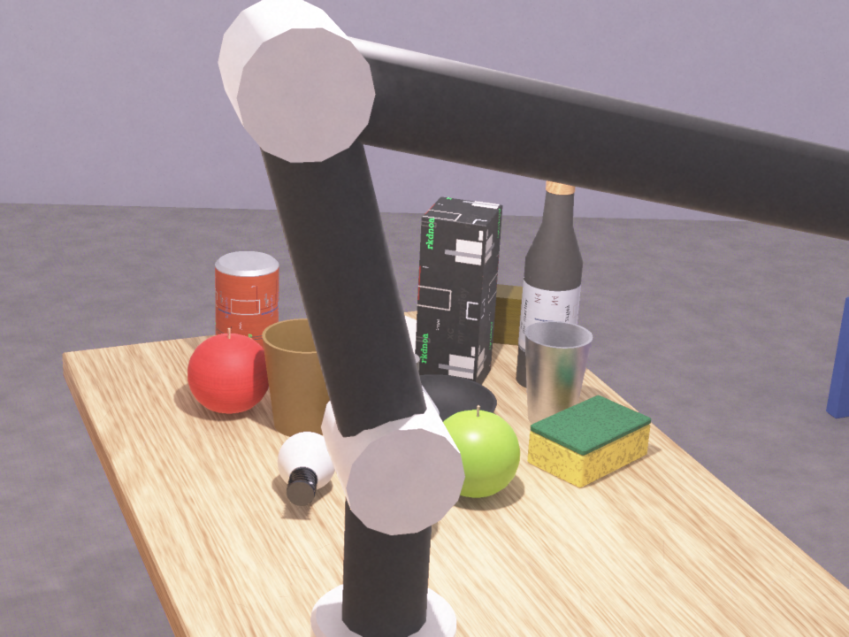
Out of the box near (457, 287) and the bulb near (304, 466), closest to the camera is the bulb.
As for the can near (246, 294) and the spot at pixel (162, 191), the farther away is the spot at pixel (162, 191).
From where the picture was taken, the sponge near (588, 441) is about 4.4 feet away.
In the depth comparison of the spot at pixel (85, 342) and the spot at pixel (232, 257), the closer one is the spot at pixel (232, 257).
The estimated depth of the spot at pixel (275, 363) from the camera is 4.5 feet.
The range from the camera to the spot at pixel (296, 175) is 2.9 feet.
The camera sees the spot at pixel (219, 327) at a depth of 4.9 feet.
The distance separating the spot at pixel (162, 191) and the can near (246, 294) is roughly 8.2 feet.
